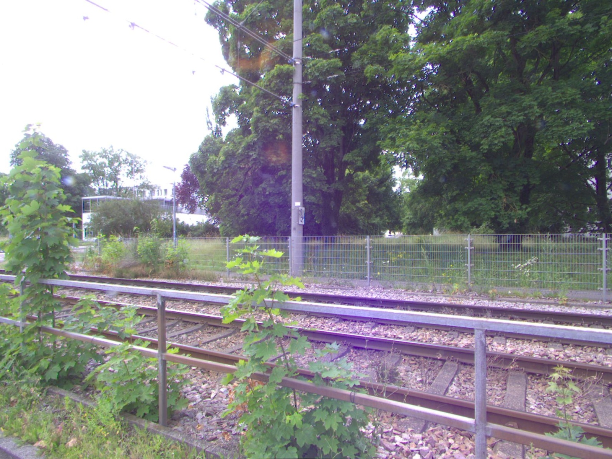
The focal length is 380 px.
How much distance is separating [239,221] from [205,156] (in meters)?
3.14

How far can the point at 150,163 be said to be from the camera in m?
78.7

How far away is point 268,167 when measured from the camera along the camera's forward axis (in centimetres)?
1626

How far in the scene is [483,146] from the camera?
11.8 meters

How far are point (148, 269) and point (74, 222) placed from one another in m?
10.9

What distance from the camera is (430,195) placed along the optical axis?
14332 millimetres

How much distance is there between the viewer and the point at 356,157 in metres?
15.4

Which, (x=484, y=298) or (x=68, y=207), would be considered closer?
(x=68, y=207)

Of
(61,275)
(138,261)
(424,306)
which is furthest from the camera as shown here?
(138,261)

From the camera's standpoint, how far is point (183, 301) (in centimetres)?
866

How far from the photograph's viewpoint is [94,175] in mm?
76735

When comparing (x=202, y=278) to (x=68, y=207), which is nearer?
(x=68, y=207)

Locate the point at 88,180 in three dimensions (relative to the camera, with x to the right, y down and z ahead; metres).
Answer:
(-39.20, -8.47, 67.25)

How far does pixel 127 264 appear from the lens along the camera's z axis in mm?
14256

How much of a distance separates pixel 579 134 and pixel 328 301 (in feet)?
27.6

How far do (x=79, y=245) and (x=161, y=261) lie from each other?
1174 cm

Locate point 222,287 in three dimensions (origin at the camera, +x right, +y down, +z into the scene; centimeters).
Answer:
(-231, 154, 1027)

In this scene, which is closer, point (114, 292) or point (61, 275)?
point (61, 275)

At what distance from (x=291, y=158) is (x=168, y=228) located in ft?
55.4

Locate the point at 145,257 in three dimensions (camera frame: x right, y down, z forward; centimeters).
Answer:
(-608, 104, 1415)

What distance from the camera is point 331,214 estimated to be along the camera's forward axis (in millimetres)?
20978

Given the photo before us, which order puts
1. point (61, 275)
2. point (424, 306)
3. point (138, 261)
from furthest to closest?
1. point (138, 261)
2. point (424, 306)
3. point (61, 275)

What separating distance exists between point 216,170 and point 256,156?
82.3 inches
